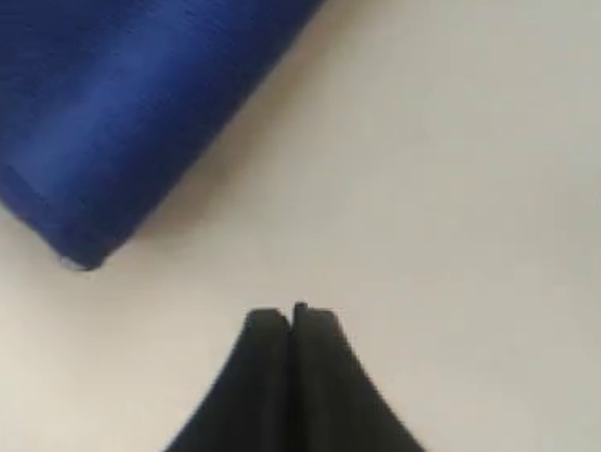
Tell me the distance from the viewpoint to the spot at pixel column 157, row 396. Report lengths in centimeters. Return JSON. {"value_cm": 16.4}
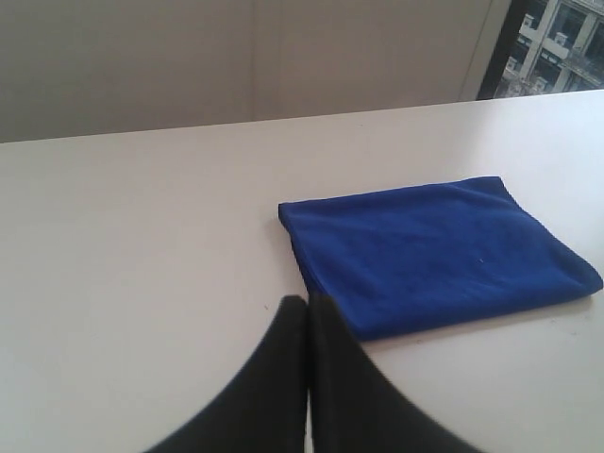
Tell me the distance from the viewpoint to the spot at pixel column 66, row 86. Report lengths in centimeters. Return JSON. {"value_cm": 82.0}
